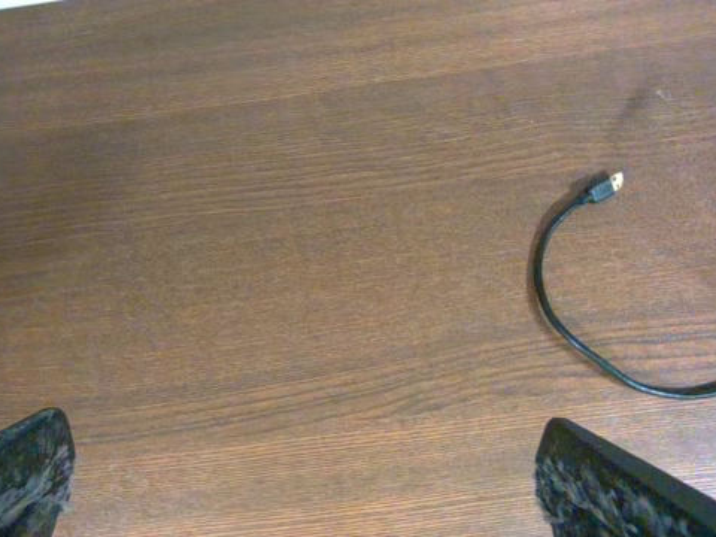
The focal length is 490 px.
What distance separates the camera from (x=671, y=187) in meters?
0.406

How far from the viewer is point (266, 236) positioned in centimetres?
38.5

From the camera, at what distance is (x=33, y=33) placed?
1.443 feet

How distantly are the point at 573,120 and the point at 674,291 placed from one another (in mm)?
158

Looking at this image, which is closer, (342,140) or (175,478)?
(175,478)

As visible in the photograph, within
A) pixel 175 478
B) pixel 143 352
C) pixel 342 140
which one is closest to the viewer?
pixel 175 478

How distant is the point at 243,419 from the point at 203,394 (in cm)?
3.6

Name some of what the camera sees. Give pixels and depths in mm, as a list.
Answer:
- plug (604, 188): 392 mm

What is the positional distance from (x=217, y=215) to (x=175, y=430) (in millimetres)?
169

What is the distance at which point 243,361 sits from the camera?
35.5cm

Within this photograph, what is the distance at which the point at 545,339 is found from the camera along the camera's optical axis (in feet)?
1.205

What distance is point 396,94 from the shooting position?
0.426 meters

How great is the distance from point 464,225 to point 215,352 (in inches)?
8.53

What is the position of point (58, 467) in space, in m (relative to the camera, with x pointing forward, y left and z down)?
(0.084, 0.055, 0.037)

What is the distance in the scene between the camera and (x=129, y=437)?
336mm

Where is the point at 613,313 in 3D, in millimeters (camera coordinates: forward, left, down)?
(375, -188, 34)

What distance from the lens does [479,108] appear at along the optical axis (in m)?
0.424

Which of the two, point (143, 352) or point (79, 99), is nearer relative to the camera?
point (143, 352)
